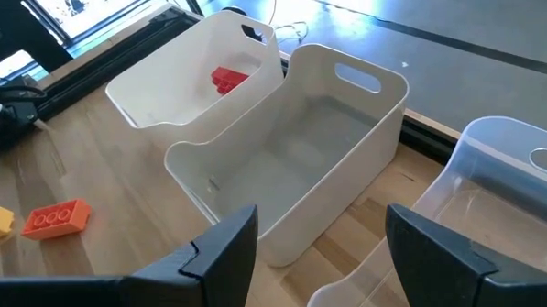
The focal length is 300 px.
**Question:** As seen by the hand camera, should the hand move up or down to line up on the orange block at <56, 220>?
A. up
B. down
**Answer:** B

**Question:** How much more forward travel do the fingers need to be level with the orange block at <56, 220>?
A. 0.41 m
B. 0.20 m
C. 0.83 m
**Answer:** B

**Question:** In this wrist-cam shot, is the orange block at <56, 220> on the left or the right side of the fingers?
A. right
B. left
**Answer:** B

